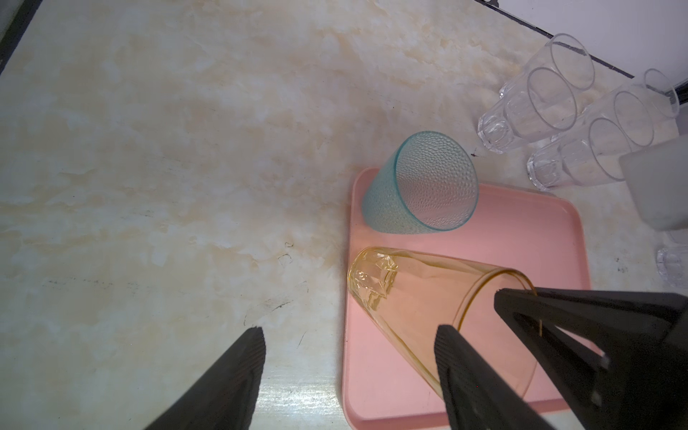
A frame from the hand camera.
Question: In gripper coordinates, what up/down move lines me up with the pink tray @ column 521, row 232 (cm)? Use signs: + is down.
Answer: 10.7

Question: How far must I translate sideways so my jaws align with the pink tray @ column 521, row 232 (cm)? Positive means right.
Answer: 26.3

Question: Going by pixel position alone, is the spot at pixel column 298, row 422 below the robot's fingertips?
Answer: yes

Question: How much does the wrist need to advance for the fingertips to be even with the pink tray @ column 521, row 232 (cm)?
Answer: 23.9

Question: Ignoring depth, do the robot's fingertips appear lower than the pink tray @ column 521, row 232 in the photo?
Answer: yes

